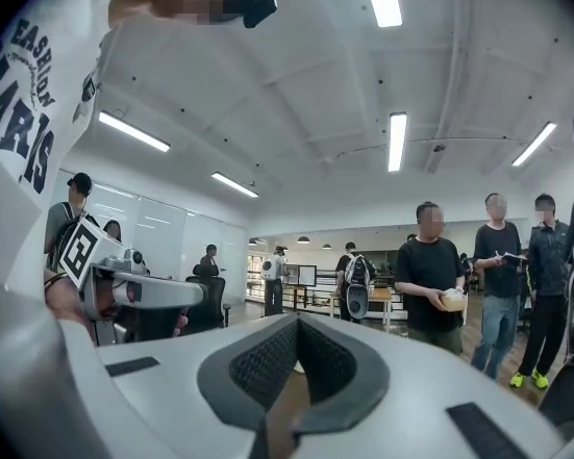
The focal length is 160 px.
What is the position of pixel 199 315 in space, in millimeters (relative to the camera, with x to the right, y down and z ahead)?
(-1117, 1059, 1697)

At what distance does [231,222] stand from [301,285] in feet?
8.95

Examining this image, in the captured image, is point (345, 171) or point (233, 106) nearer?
point (233, 106)

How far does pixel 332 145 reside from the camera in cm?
295.6

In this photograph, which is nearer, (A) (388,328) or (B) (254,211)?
(A) (388,328)

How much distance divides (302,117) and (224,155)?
1784 mm

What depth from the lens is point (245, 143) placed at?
3.16m

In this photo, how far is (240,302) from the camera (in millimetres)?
4424

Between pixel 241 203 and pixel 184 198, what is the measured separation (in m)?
1.77

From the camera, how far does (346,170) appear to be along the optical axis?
11.743ft

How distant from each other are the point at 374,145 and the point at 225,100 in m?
2.82

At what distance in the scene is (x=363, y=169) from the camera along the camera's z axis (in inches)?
132.97

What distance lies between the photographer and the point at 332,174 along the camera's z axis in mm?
3981

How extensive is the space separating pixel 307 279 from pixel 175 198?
11.310 ft

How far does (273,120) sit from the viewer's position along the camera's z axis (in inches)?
101.64

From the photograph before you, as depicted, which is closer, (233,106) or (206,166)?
(233,106)

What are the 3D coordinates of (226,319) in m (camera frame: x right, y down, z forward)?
(-0.733, 1.044, 1.655)

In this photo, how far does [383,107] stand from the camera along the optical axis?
185.9 centimetres

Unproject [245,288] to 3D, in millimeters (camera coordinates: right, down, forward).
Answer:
(-1332, 1849, 4706)

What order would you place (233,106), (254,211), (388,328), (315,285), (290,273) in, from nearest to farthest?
(388,328) → (233,106) → (315,285) → (290,273) → (254,211)

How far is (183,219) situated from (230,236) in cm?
142.9

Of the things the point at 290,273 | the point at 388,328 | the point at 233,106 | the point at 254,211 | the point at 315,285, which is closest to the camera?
the point at 388,328

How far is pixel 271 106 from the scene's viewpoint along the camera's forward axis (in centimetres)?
229.8
